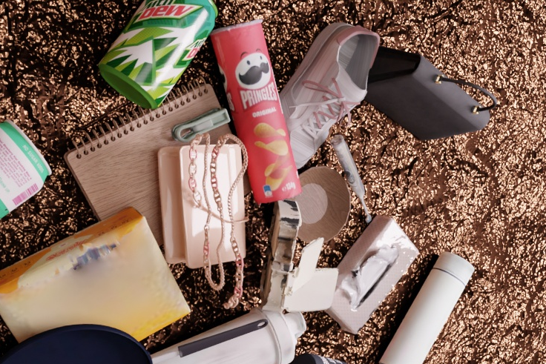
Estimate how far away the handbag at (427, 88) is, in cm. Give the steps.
Edge pixels: (370, 69), (481, 129)
True size across the view ≈ 18.7 cm
Apparent size = √((481 − 370)² + (129 − 69)²) = 126 px
Focal length ≈ 680 px
Distance from the camera = focal length × true size ÷ apparent size = 680 × 18.7 ÷ 126 = 100.9 cm
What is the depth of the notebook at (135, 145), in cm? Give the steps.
Edge pixels: (210, 84), (149, 227)
True size across the view ≈ 20.3 cm
Apparent size = √((210 − 149)² + (227 − 84)²) = 155 px
Distance from the camera = focal length × true size ÷ apparent size = 680 × 20.3 ÷ 155 = 89.1 cm
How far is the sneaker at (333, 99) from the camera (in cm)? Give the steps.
Edge pixels: (377, 34), (294, 161)
True size across the view ≈ 21.5 cm
Apparent size = √((377 − 294)² + (161 − 34)²) = 152 px
Distance from the camera = focal length × true size ÷ apparent size = 680 × 21.5 ÷ 152 = 96.2 cm
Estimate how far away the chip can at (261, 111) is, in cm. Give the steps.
Edge pixels: (235, 24), (279, 200)
True size across the view ≈ 24.2 cm
Apparent size = √((279 − 235)² + (200 − 24)²) = 181 px
Distance from the camera = focal length × true size ÷ apparent size = 680 × 24.2 ÷ 181 = 90.9 cm
